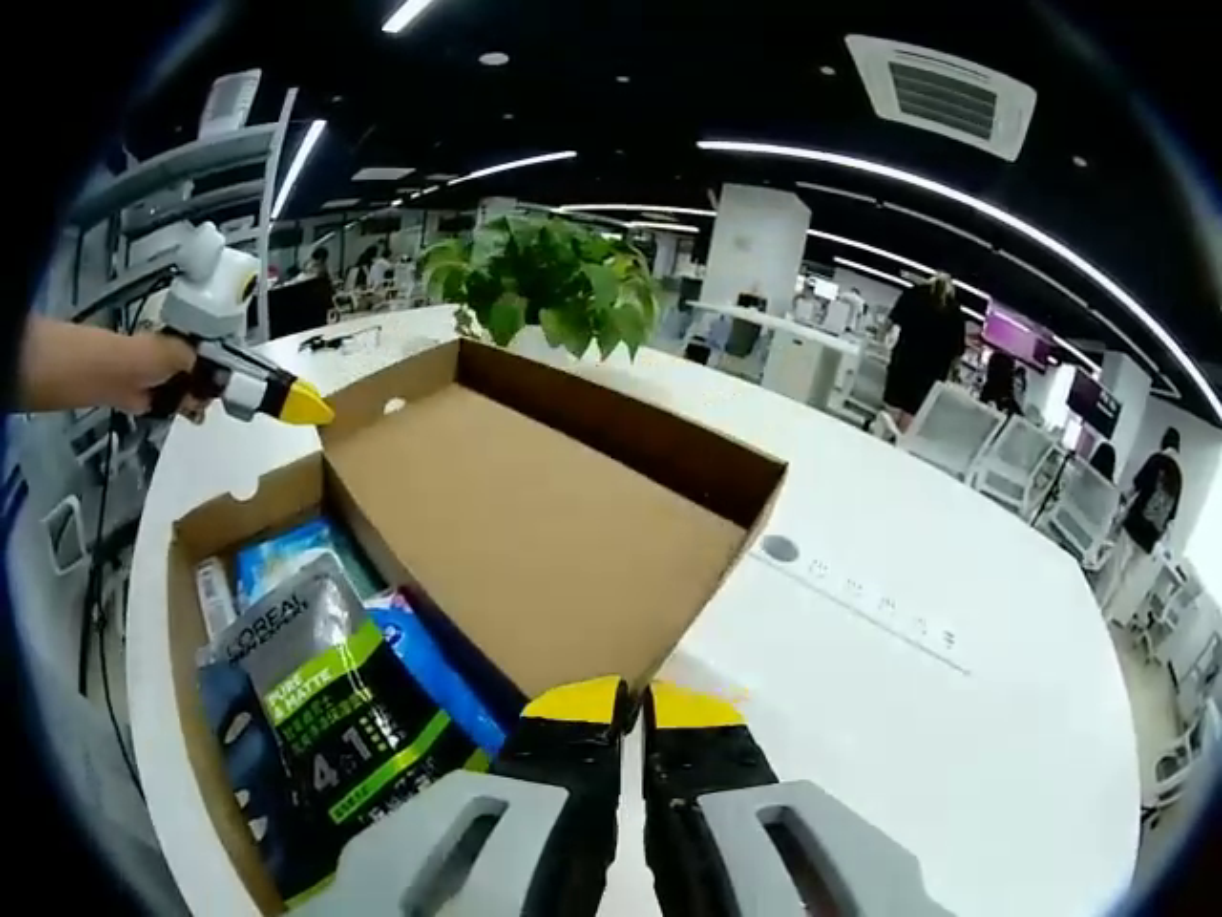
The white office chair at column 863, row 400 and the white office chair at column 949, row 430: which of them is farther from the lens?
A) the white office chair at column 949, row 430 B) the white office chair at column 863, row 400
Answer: B) the white office chair at column 863, row 400
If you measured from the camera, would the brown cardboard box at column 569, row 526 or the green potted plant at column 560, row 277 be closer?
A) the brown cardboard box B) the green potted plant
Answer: A) the brown cardboard box
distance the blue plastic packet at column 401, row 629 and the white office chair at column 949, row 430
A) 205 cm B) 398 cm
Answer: A) 205 cm
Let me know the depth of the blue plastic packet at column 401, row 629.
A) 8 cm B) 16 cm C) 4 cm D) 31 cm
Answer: B) 16 cm
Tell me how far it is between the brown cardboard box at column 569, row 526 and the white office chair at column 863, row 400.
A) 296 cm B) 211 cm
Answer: A) 296 cm
